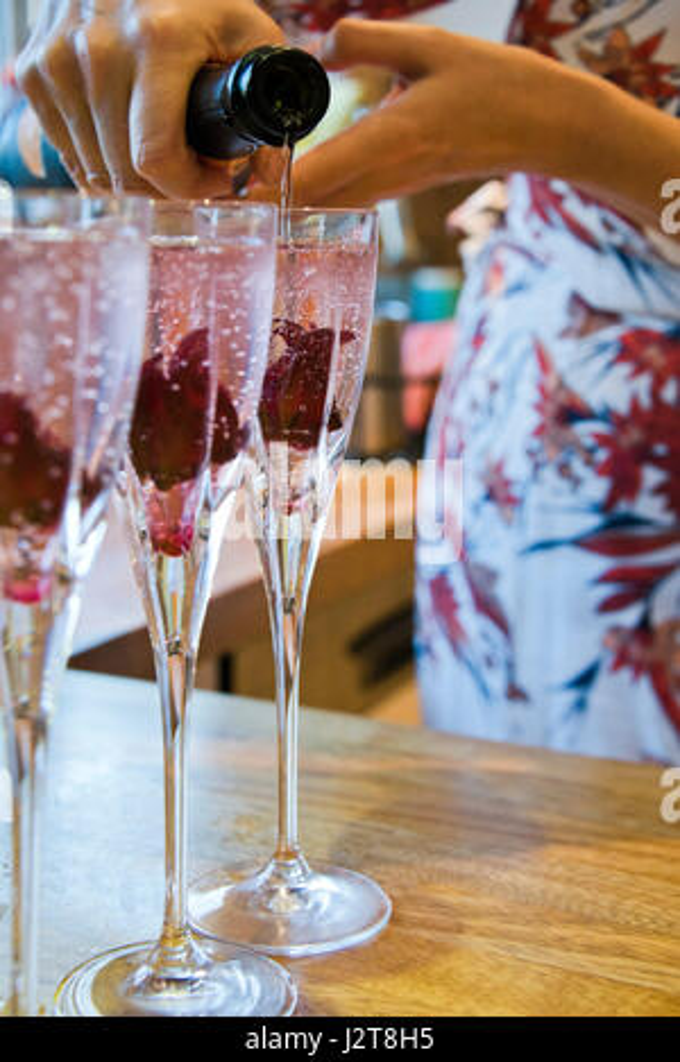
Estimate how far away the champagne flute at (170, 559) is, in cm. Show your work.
Edge pixels: (175, 205), (175, 1015)
Physical size ≈ 28.5 cm
Size in the image = 1015 − 205 = 810 px
Focal length ≈ 1230 px
Depth = focal length × physical size / size in the image = 1230 × 28.5 / 810 = 43.3 cm
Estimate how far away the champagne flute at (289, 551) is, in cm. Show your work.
Edge pixels: (294, 209), (294, 959)
Physical size ≈ 31.4 cm
Size in the image = 959 − 209 = 750 px
Depth = focal length × physical size / size in the image = 1230 × 31.4 / 750 = 51.5 cm
